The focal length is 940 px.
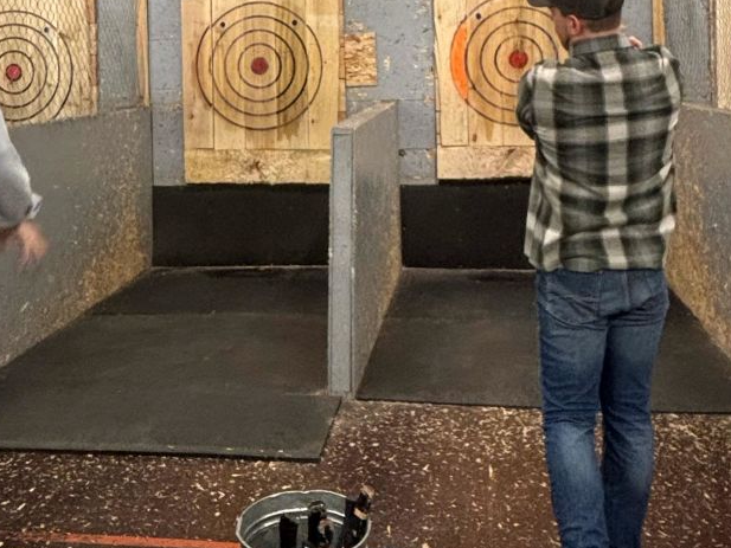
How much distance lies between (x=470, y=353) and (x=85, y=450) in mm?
1733

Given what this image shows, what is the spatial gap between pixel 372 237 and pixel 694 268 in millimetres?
1609

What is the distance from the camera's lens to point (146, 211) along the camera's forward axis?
234 inches

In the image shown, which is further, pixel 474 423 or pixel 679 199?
pixel 679 199

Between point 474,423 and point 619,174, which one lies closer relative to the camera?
point 619,174

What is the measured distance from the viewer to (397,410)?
3.36m

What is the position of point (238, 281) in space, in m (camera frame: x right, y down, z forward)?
(-0.76, 0.04, 5.63)

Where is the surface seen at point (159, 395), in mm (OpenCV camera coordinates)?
(-776, 460, 3511)

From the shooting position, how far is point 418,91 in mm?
5836

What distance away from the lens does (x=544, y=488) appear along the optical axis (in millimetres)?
2728

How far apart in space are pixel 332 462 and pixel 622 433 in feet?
3.88

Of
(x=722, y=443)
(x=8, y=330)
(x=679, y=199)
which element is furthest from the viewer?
(x=679, y=199)

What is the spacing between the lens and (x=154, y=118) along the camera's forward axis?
19.8ft

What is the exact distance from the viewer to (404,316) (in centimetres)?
470

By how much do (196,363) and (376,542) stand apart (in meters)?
1.72

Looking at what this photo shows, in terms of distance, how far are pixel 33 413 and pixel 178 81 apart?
3.20 metres

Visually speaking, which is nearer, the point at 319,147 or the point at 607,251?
the point at 607,251

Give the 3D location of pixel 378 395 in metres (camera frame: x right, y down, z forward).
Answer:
(0.05, 0.46, 3.49)

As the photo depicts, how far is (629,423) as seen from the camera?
6.29 feet

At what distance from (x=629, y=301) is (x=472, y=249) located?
13.2ft

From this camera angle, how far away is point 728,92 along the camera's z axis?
525cm

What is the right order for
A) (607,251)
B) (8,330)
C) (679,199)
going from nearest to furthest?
1. (607,251)
2. (8,330)
3. (679,199)

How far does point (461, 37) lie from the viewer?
5.75 m
